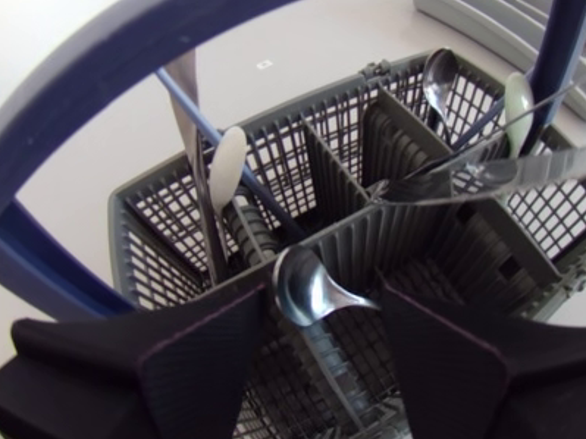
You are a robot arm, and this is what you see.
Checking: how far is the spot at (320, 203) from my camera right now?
roughly 204 mm

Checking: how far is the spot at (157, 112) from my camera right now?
roughly 371 mm

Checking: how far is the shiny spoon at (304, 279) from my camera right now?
roughly 105 mm

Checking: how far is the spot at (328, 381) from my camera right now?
roughly 107 mm

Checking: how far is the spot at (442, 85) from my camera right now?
roughly 177 mm

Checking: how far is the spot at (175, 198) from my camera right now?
roughly 170 mm

